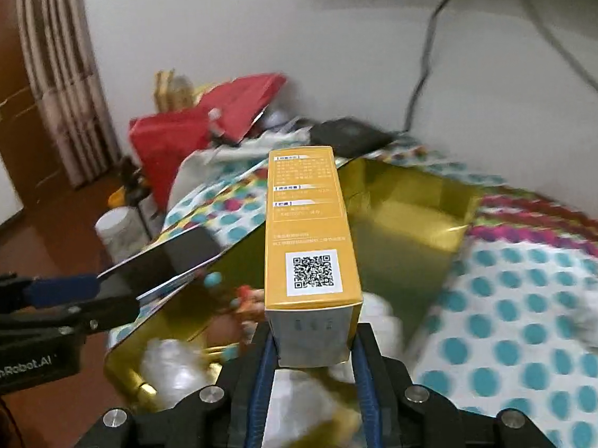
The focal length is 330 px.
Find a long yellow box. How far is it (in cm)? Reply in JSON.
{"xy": [313, 290], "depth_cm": 9.9}
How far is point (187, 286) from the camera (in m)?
0.23
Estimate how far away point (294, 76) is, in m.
0.61
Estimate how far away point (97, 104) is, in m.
1.93
